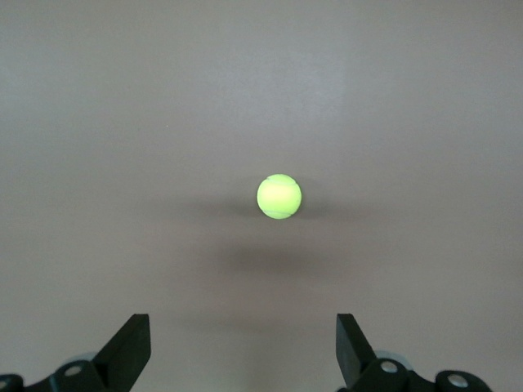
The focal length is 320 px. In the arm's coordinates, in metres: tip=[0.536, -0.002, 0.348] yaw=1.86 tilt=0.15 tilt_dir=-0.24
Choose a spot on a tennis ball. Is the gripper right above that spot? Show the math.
Tennis ball: at (279, 196)
Going straight down, the gripper lands at: (272, 197)
Offset right in the image ≈ 0.011 m
Offset up in the image ≈ 0.001 m
Image right, in the arm's axes = (cos(yaw), sin(yaw)) = (cos(1.86), sin(1.86)) = (-0.285, 0.958)
Image up, in the arm's axes = (-sin(yaw), cos(yaw)) = (-0.958, -0.285)
Move = offset right × image right + offset up × image up = 0.011 × (-0.285, 0.958) + 0.001 × (-0.958, -0.285) = (-0.004, 0.010) m
New position = tip + move = (0.536, -0.002) + (-0.004, 0.010) = (0.532, 0.008) m
Distance to move = √((-0.004)² + 0.010²) = 0.011 m
Lined up (within 0.02 m)? 0.011 < 0.02, so yes
